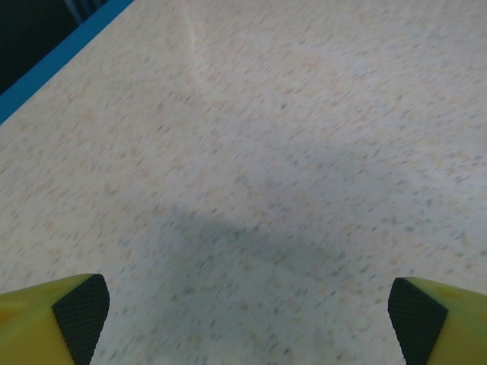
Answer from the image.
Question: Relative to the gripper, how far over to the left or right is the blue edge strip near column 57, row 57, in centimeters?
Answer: Left by 20 centimeters.

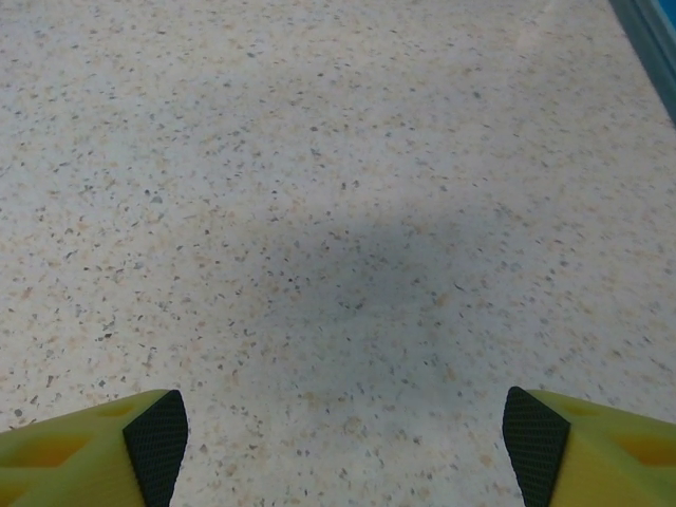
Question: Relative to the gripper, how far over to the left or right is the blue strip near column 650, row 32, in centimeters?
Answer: Right by 20 centimeters.

